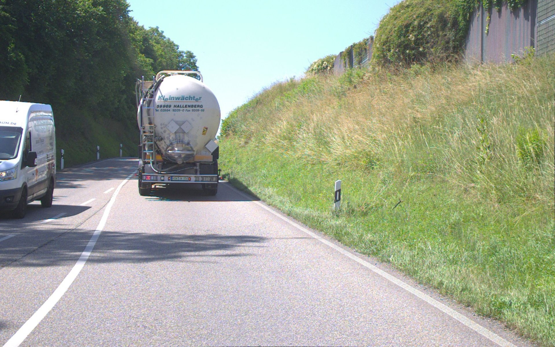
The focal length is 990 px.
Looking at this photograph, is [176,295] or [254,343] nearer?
[254,343]

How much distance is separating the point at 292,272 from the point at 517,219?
435cm

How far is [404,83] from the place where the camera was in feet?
128

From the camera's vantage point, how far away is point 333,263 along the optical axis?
13684 millimetres

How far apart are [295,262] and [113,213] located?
10.8 meters

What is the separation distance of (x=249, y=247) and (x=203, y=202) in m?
11.7

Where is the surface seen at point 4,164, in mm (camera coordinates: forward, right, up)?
(22547, -6182, 115)

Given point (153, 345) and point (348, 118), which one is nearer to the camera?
point (153, 345)

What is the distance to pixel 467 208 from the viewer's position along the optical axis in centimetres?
1791

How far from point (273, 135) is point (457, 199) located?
30.4 metres

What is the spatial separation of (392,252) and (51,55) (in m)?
46.2

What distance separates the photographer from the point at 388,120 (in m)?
30.4

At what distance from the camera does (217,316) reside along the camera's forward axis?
9352 mm

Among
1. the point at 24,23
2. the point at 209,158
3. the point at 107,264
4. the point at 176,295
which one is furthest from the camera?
the point at 24,23

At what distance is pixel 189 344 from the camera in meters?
8.13

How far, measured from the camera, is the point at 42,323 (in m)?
9.03

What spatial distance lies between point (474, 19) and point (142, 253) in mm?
26056

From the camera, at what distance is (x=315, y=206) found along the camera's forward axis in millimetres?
23327

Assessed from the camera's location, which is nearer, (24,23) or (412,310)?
(412,310)

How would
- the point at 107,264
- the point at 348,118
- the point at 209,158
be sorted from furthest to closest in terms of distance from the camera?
the point at 348,118
the point at 209,158
the point at 107,264

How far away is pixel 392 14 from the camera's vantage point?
46.6 meters

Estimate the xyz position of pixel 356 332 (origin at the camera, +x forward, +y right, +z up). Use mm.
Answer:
(8573, 701, -1398)

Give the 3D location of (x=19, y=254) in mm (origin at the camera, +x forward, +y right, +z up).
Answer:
(15007, -3876, -1279)
